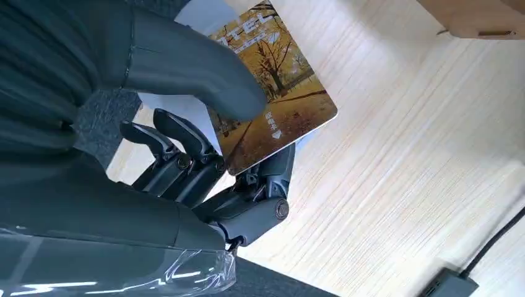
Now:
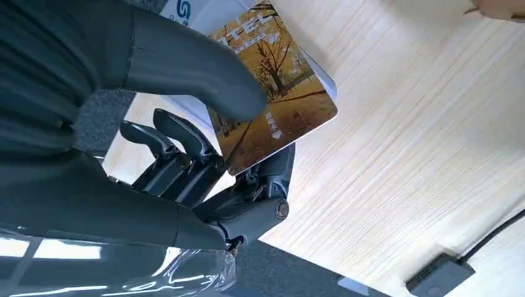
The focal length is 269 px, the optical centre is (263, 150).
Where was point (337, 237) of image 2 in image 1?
[339, 257]
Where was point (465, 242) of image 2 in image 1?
[464, 255]
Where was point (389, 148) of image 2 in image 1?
[383, 161]
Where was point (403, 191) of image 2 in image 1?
[400, 204]
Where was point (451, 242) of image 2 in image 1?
[450, 256]
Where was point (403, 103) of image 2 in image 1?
[392, 116]
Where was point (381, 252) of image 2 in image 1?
[384, 270]
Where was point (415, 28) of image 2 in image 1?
[396, 47]
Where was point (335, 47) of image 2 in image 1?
[326, 66]
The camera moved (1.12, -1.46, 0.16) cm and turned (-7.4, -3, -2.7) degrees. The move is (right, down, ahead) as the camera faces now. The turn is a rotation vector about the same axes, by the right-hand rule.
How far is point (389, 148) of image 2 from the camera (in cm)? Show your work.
Match in image 1: (383, 161)
Lens distortion: small
With the camera's turn undone = (383, 161) rotated by (7.4, 3, 2.7) degrees = (401, 132)
Shift in y = 132 - 148 = -16 px
Pixels from centre = 132 - 150 = -18 px
Depth = (focal length * move down - pixels from centre * move ahead) / shift = (269 * (-1.46) - (-18) * 0.16) / (-16) = (-392.74 - (-2.88)) / (-16) = -389.86 / (-16) = 24.4 cm
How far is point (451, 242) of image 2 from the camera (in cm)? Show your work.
Match in image 1: (450, 256)
Lens distortion: small
With the camera's turn undone = (450, 256) rotated by (7.4, 3, 2.7) degrees = (458, 230)
Shift in y = 230 - 242 = -12 px
Pixels from centre = 230 - 150 = 80 px
Depth = (focal length * move down - pixels from centre * move ahead) / shift = (269 * (-1.46) - 80 * 0.16) / (-12) = (-392.74 - 12.8) / (-12) = -405.54 / (-12) = 33.8 cm
